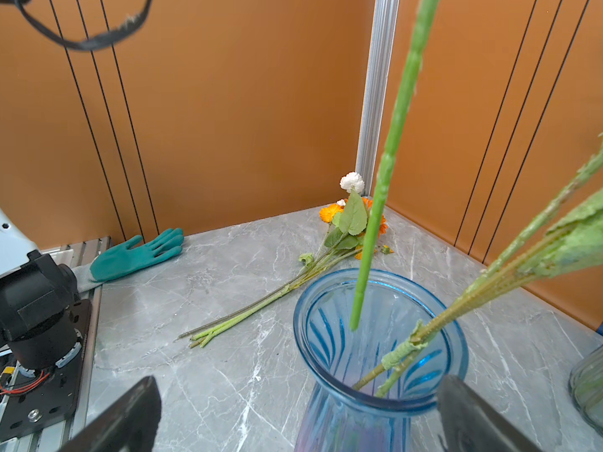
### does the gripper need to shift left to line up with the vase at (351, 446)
no

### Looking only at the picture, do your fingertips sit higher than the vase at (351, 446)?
Yes.

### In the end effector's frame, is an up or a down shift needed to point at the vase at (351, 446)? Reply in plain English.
To aim directly at the vase at (351, 446), the end effector must shift, in its own frame, down.

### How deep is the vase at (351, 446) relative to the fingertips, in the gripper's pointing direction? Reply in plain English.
To be level with the vase at (351, 446), the gripper must still advance 4 cm.

